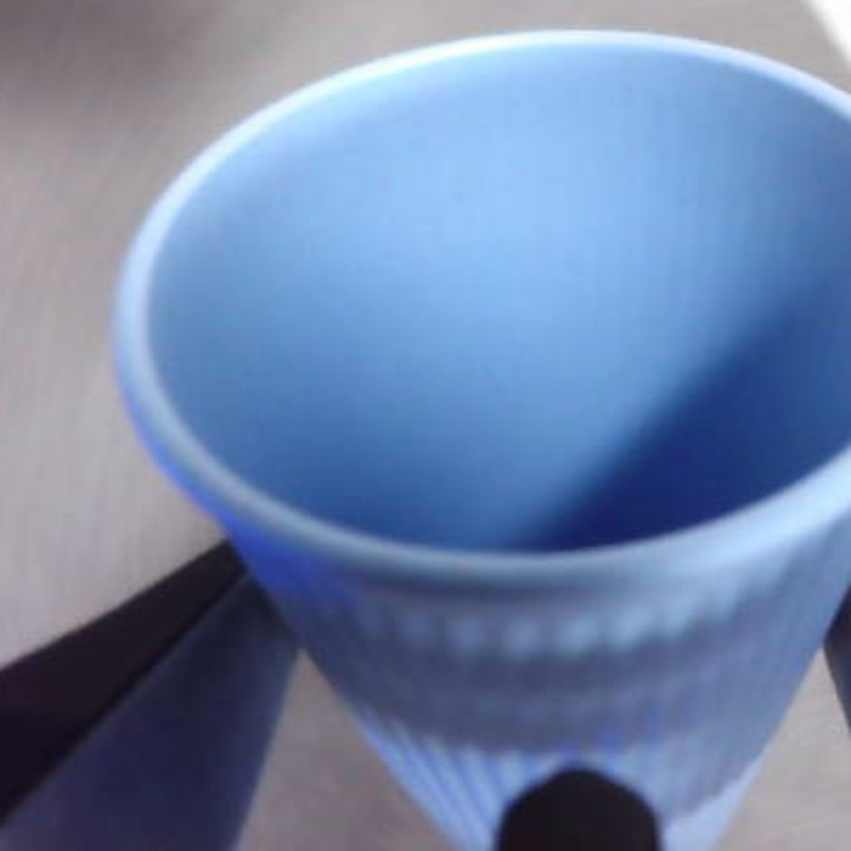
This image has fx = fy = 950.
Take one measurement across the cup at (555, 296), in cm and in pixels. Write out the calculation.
Actual size ≈ 7.6 cm
Edge pixels: (342, 693), (692, 42)
Size in pixels = sqrt((692 - 342)^2 + (693 - 42)^2) = 739 px
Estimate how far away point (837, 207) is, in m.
0.10
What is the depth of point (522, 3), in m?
0.45
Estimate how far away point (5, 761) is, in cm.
6.5
